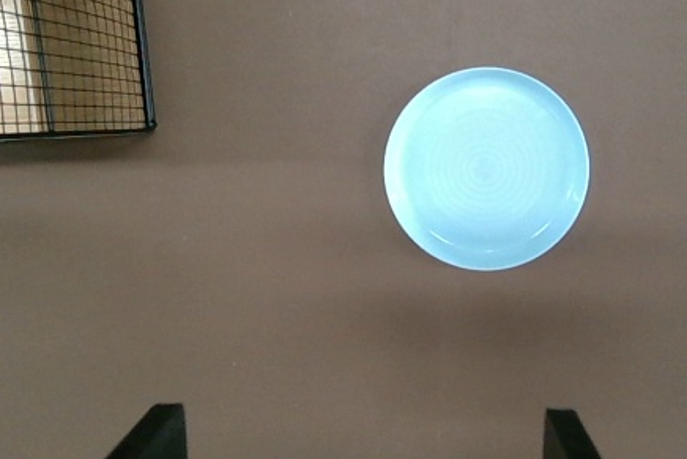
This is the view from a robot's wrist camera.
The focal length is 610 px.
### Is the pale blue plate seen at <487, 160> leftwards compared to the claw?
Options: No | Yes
No

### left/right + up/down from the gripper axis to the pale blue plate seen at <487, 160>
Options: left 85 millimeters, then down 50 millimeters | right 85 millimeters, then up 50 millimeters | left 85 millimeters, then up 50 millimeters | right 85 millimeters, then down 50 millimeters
right 85 millimeters, then up 50 millimeters

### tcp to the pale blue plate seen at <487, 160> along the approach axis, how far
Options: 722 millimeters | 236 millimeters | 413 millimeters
413 millimeters

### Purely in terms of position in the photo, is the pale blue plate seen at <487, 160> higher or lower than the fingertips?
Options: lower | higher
higher

